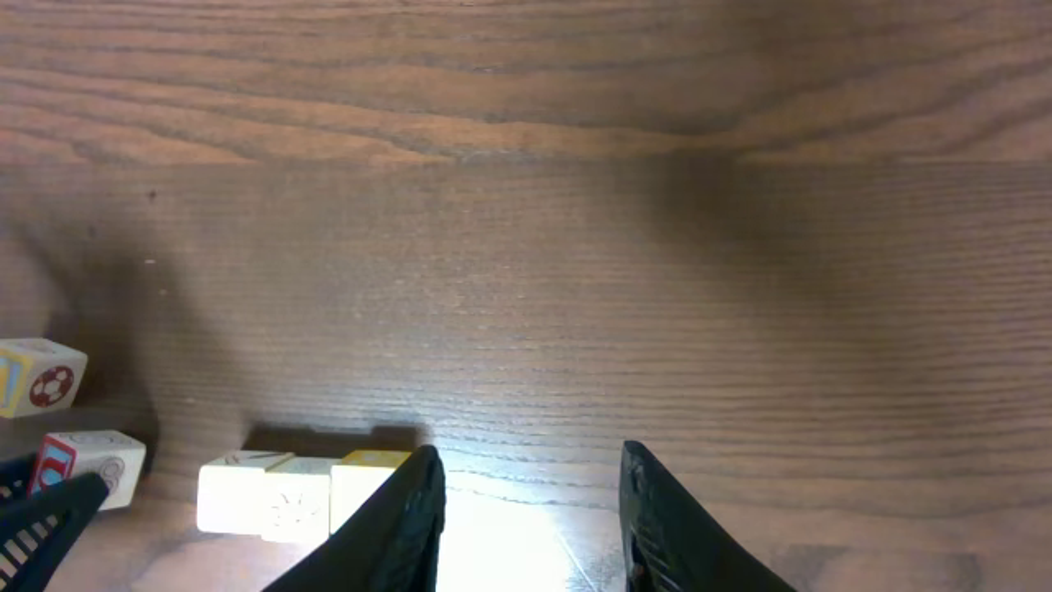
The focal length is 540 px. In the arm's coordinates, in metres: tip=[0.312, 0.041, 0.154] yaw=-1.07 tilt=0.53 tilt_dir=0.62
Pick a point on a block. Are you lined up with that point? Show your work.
Block: at (41, 364)
Going straight down, the gripper lands at: (545, 397)
Offset right in the picture ≈ -0.240 m
Offset up in the picture ≈ 0.016 m
Picture right, in the arm's axes = (cos(yaw), sin(yaw)) = (cos(-1.07), sin(-1.07)) = (0.480, -0.877)
Picture up, in the arm's axes = (-sin(yaw), cos(yaw)) = (0.877, 0.480)
Move = offset right × picture right + offset up × picture up = -0.240 × (0.480, -0.877) + 0.016 × (0.877, 0.480) = (-0.101, 0.218) m
Goal = tip + move = (0.312, 0.041) + (-0.101, 0.218) = (0.211, 0.259) m
Length of the move = √((-0.101)² + 0.218²) = 0.240 m
Lined up (within 0.02 m)? 0.240 ≥ 0.02, so no
